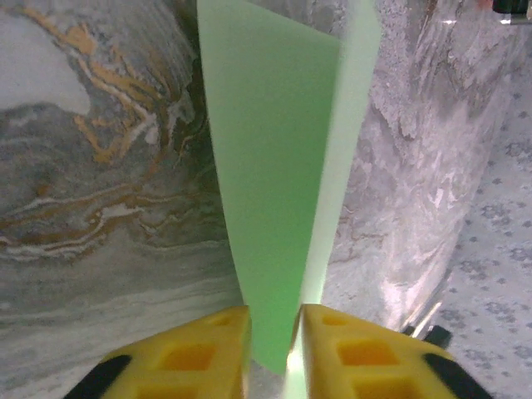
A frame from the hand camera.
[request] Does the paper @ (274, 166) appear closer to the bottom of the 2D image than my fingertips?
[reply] No.
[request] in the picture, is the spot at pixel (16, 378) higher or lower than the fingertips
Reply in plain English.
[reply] The spot at pixel (16, 378) is lower in the picture.
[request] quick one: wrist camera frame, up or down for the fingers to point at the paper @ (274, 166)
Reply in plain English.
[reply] In the wrist camera frame, the gripper points at the paper @ (274, 166) by going up.
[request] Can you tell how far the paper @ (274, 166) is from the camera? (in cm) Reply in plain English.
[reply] The paper @ (274, 166) lies at roughly 10.1 centimetres from the camera.
